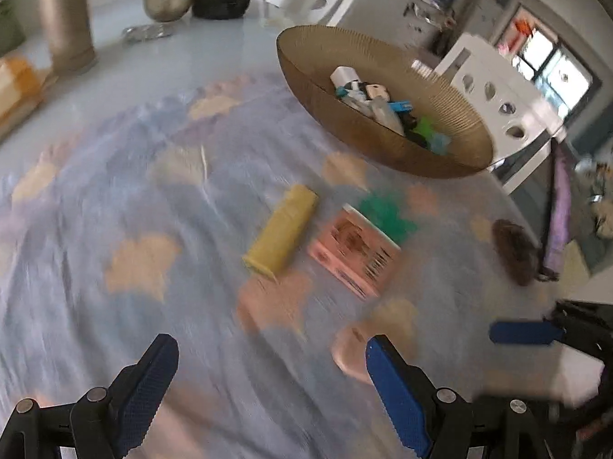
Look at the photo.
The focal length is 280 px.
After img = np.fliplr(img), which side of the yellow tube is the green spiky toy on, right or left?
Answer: Left
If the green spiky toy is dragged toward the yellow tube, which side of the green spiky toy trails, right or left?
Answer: Right
